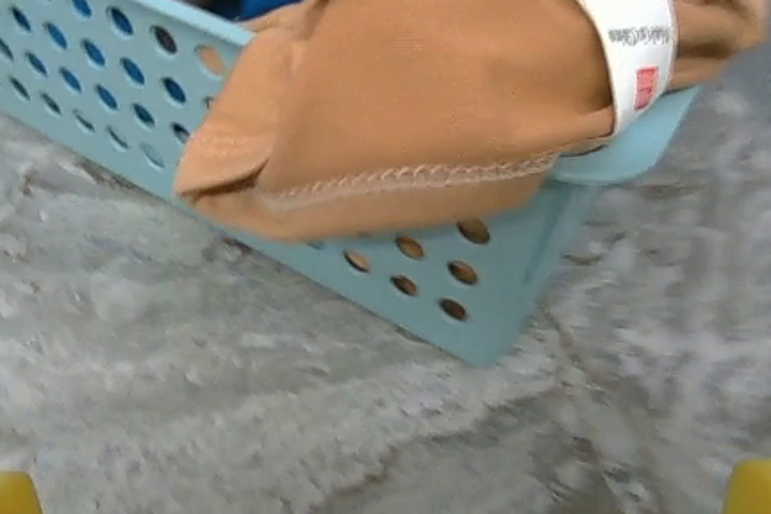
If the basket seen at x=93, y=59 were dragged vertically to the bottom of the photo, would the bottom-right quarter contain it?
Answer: No.
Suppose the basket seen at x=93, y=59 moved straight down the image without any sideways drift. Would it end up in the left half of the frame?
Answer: Yes.
